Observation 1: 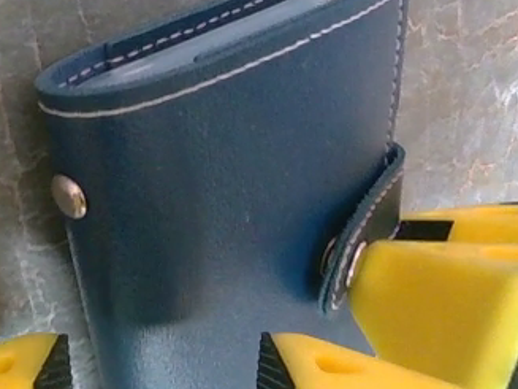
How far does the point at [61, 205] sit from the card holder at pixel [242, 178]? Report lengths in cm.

About 2.9 cm.

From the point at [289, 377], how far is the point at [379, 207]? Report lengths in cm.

About 6.1 cm.

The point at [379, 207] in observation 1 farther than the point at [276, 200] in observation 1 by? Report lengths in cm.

About 2.4 cm.

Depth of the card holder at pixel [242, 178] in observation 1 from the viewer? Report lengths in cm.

About 10.0 cm.

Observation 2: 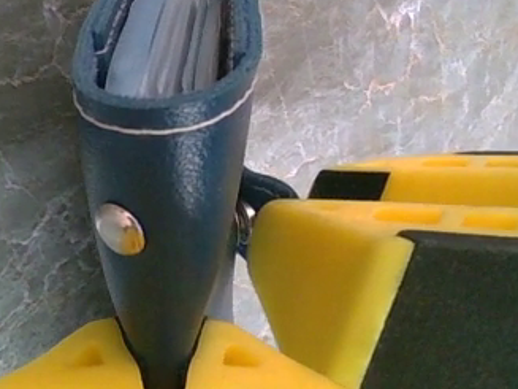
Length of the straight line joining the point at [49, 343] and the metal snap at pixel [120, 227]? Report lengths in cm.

About 8.6 cm.

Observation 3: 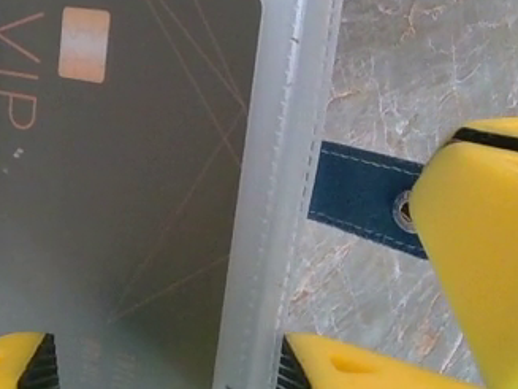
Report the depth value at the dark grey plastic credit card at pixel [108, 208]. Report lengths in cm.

About 9.6 cm.

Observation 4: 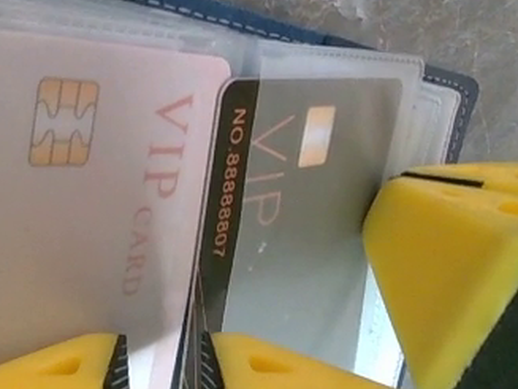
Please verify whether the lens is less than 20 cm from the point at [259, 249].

Yes.

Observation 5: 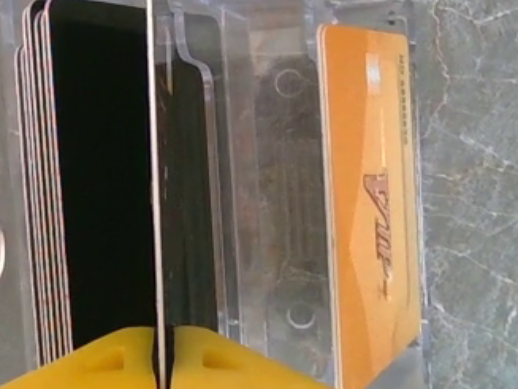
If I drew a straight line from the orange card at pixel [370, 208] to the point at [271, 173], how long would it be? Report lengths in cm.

About 4.1 cm.

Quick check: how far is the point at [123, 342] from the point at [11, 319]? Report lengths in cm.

About 13.7 cm.

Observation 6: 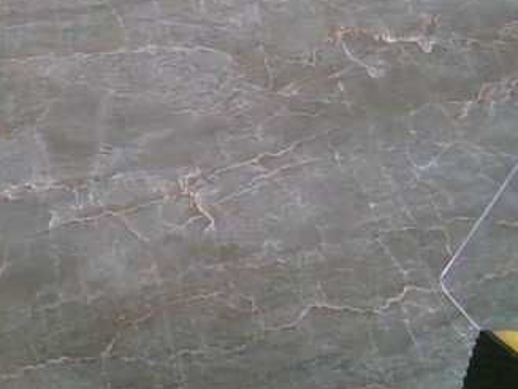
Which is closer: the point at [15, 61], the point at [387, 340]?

The point at [387, 340].

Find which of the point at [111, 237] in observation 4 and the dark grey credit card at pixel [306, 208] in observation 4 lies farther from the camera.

The dark grey credit card at pixel [306, 208] in observation 4.

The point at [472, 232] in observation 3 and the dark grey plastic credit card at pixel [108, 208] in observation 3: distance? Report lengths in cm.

About 5.9 cm.

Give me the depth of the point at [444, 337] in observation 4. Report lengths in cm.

About 11.2 cm.

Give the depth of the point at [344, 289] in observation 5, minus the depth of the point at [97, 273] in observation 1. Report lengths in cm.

5.5 cm.

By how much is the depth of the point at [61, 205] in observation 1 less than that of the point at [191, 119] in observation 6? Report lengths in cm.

12.4 cm.

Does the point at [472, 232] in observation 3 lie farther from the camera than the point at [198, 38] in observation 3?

Yes.

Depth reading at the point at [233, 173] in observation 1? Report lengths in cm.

About 9.8 cm.

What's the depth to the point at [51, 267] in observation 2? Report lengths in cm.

About 13.8 cm.

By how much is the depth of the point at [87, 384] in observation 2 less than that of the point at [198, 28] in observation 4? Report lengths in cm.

2.3 cm.

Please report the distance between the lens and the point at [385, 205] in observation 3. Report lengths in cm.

About 13.4 cm.

